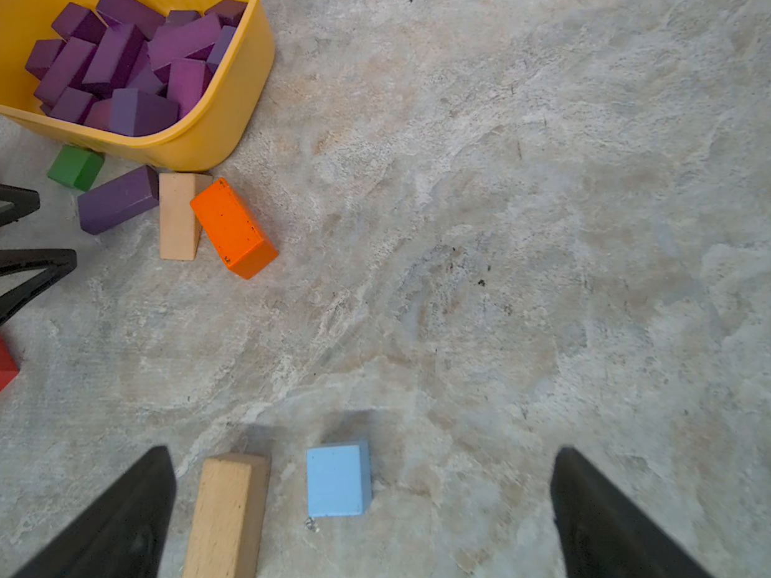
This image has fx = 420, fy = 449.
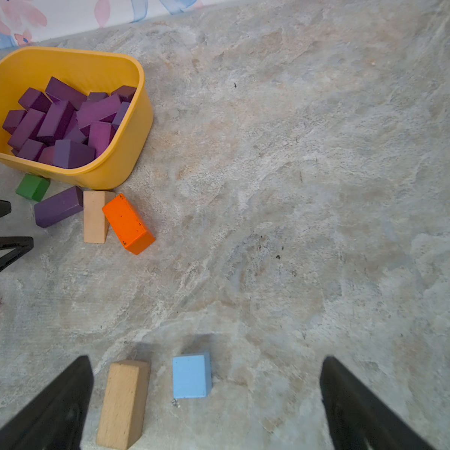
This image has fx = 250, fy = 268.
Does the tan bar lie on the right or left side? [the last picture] left
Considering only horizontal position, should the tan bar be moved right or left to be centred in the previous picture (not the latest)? right
